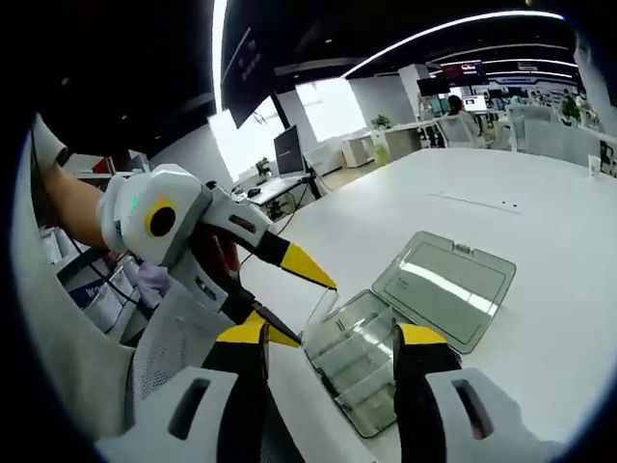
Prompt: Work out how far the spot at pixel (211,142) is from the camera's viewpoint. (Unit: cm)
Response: The spot at pixel (211,142) sits about 347.3cm away.

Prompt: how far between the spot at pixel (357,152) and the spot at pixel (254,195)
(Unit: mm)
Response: approx 3823mm

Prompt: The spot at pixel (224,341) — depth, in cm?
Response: That's 8.0cm.

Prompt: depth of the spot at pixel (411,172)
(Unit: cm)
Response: 79.4cm.

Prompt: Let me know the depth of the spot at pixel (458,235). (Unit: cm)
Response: That's 34.5cm.

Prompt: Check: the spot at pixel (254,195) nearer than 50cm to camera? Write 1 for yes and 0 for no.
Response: 0

